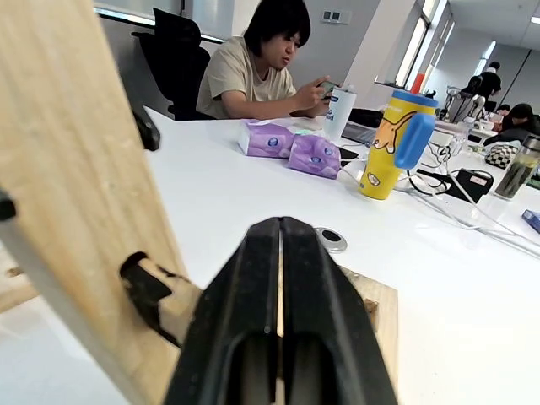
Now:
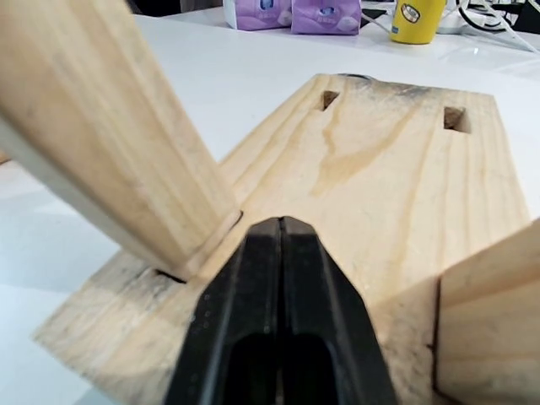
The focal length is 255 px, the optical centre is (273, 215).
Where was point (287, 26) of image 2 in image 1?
[285, 158]
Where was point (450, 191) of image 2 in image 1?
hidden
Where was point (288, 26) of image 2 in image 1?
[286, 159]
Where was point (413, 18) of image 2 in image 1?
[375, 183]
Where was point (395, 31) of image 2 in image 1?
[362, 186]
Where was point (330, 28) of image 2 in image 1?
[316, 171]
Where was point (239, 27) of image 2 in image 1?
[248, 153]
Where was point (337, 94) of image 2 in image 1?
hidden
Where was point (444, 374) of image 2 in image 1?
out of view
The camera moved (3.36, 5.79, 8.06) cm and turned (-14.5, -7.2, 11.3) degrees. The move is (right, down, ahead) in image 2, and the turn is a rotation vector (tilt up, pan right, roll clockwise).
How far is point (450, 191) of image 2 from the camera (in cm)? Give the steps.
Match in image 1: hidden, so can't triangulate
Estimated depth ≈ 11.7 cm
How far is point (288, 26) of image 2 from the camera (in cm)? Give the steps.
Match in image 1: (286, 159)
Lens distortion: small
Corrected for the turn = (286, 159) rotated by (14.5, 7.2, -11.3) degrees = (302, 80)
Parallax in y = 80 - 26 = 54 px
Pixels from centre = 80 - 215 = -135 px
Depth = (focal length * move down - pixels from centre * move ahead) / parallax = (255 * 5.79 - (-135) * 8.06) / 54 = (1476.45 - (-1088.1)) / 54 = 2564.55 / 54 = 47.5 cm
